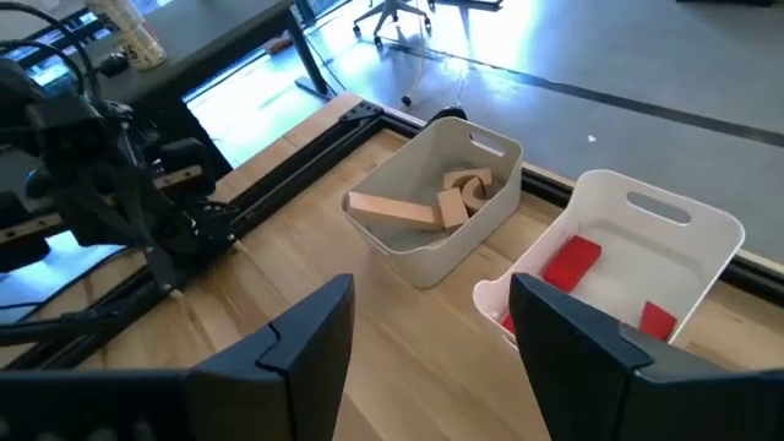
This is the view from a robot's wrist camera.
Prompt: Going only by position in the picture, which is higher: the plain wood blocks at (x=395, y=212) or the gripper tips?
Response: the plain wood blocks at (x=395, y=212)

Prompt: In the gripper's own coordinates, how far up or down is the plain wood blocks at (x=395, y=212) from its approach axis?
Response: 10.5 centimeters down

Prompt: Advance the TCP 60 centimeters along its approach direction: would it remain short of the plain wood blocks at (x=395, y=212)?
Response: no

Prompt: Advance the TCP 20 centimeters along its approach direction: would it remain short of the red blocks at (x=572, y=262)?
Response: yes

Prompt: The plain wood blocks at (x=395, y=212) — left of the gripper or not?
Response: yes

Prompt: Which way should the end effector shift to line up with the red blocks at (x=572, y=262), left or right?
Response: right

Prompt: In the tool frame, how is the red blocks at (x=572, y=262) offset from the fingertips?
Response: 16.9 centimeters right / 12.9 centimeters down / 27.7 centimeters forward

